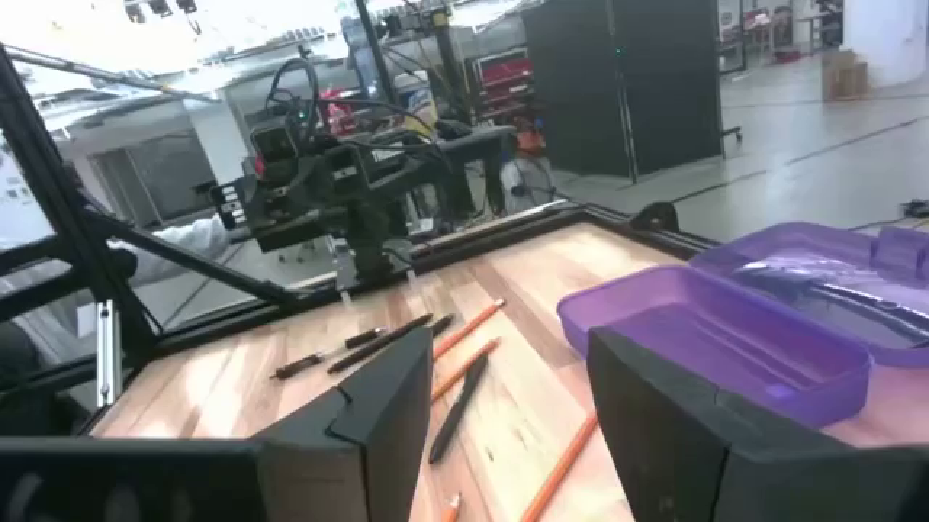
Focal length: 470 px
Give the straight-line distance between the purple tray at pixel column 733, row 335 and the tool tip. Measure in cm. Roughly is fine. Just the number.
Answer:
36
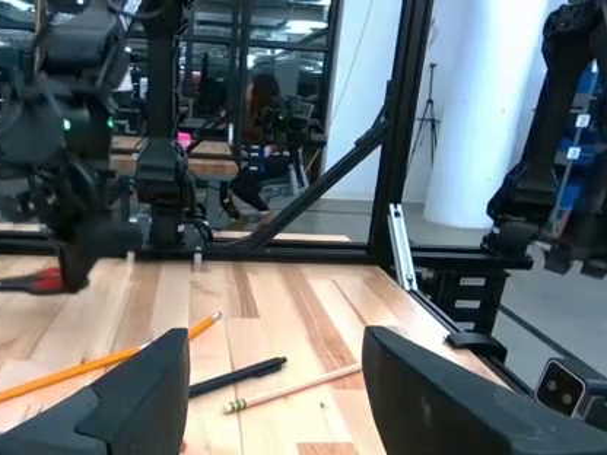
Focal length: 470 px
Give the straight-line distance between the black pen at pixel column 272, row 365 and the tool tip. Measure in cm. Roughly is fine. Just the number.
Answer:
37
